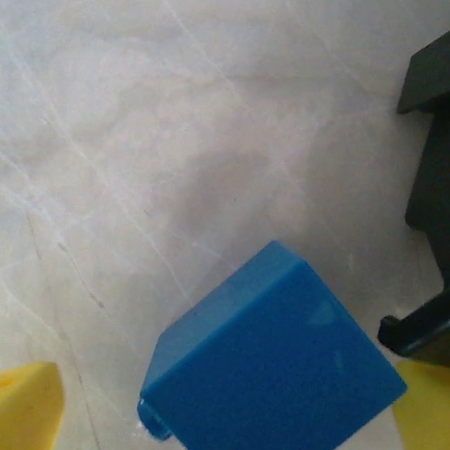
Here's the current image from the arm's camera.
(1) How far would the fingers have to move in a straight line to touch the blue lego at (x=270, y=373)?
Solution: 2.5 centimeters, roughly.
